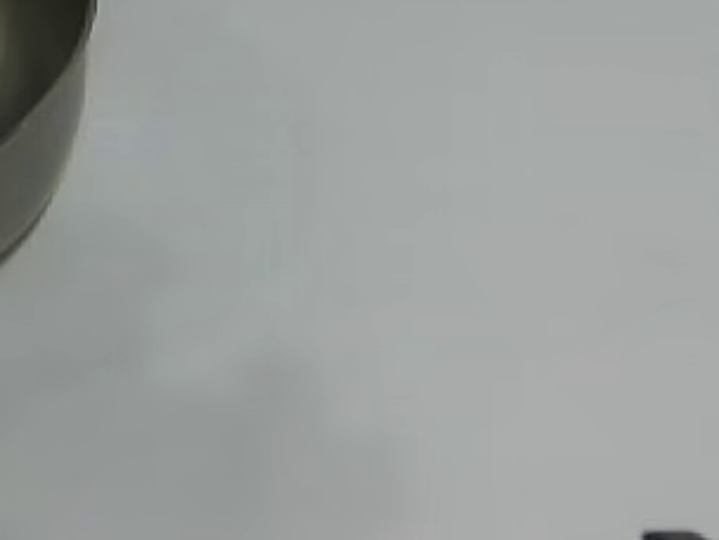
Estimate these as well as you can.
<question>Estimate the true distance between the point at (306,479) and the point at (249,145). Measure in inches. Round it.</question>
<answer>7 in</answer>
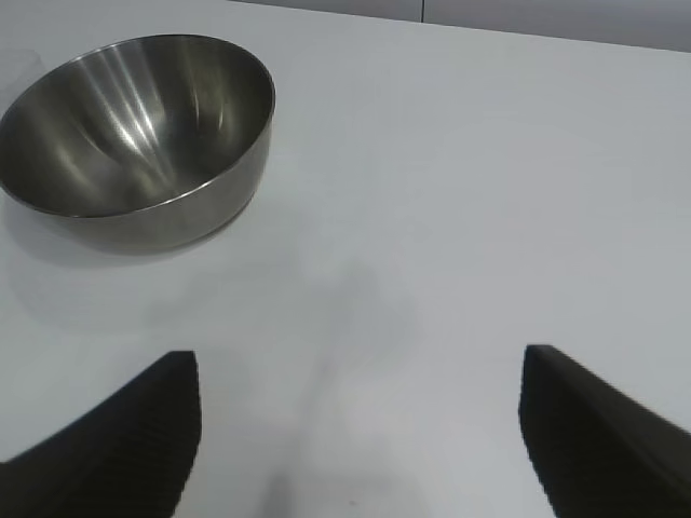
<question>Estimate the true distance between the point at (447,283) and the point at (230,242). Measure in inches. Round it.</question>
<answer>7 in</answer>
